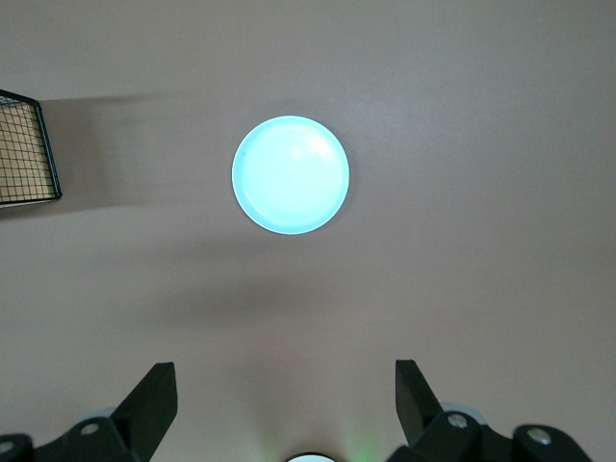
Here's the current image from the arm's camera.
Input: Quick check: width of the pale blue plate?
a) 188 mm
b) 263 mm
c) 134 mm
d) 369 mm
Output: a
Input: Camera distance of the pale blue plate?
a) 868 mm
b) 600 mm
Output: b
